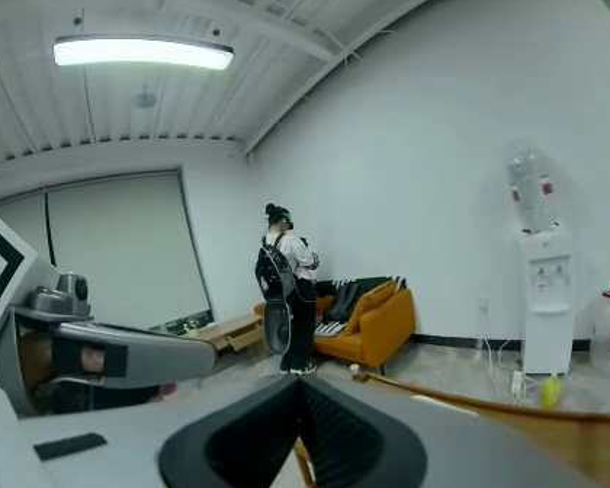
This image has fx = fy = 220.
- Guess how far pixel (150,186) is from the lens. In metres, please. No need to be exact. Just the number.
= 2.5
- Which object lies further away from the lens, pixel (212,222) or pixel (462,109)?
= pixel (212,222)
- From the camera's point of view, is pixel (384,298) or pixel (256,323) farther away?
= pixel (256,323)
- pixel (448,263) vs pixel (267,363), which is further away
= pixel (267,363)
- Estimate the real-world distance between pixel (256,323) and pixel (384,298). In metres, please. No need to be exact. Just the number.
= 1.4
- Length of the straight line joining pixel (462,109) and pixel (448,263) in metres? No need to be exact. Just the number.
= 1.1
